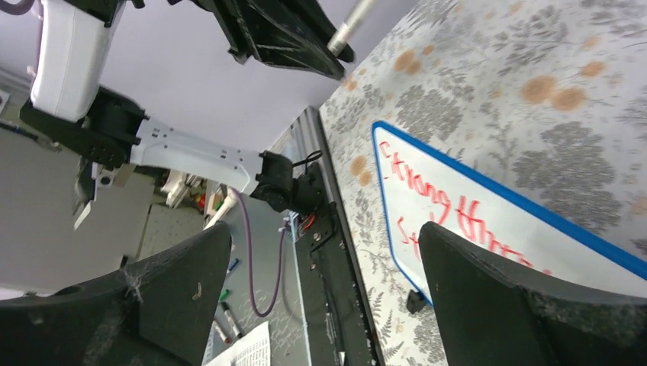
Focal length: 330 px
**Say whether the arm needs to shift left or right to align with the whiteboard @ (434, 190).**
Hmm, right.

